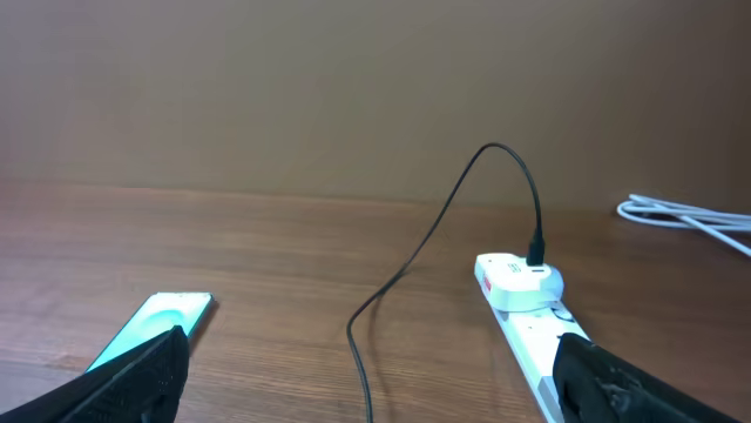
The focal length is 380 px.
What lateral offset do the fingertips have to make up to be aligned with the charger at pixel [536, 249]?
[A] right: 0.155 metres [B] left: 0.155 metres
A
How much farther forward along the gripper's axis is the charger at pixel [536, 249] than the fingertips?
[A] 0.147 metres [B] 0.242 metres [C] 0.659 metres [D] 0.400 metres
B
